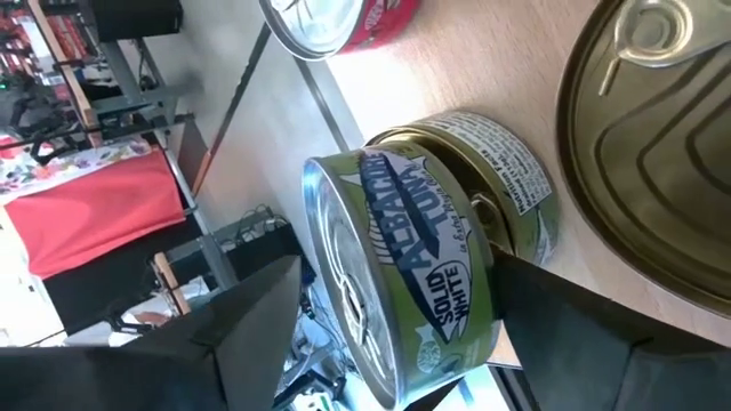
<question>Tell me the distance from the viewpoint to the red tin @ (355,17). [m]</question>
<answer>0.135m</answer>
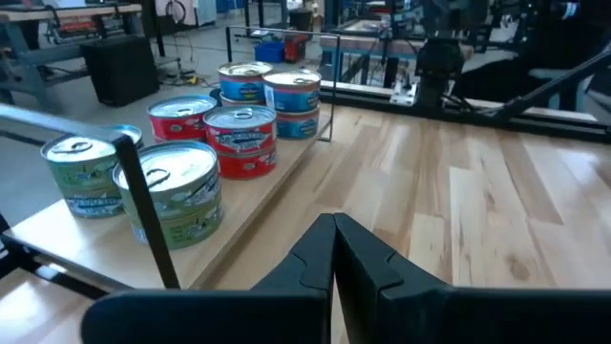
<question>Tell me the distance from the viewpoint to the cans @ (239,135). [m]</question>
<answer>0.336m</answer>
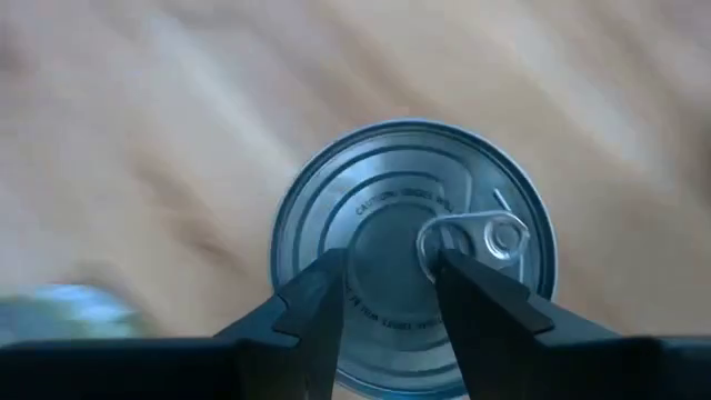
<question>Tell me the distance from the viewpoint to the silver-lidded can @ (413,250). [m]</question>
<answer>0.125m</answer>
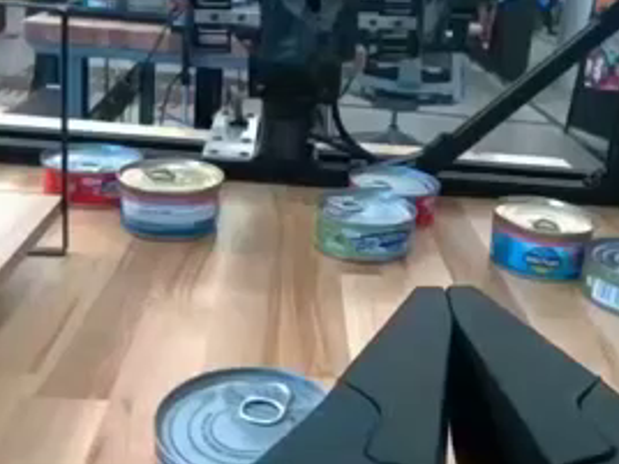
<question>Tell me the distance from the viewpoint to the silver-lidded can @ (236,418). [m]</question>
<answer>0.369m</answer>
